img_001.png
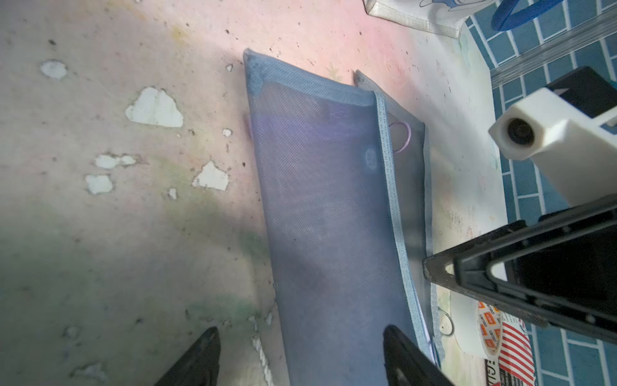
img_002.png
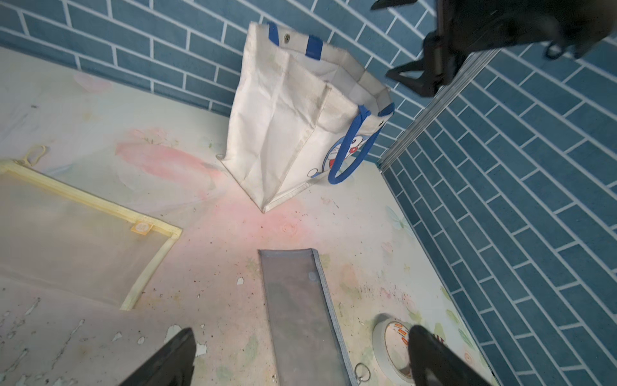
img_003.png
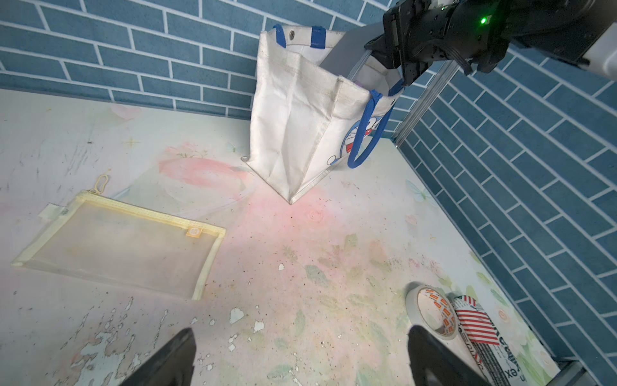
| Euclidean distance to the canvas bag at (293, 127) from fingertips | 35 cm |
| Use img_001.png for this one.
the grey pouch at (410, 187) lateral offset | 11 cm right |
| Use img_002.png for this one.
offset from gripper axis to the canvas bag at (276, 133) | 4 cm left / 3 cm up |
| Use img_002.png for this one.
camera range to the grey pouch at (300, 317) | 34 cm |
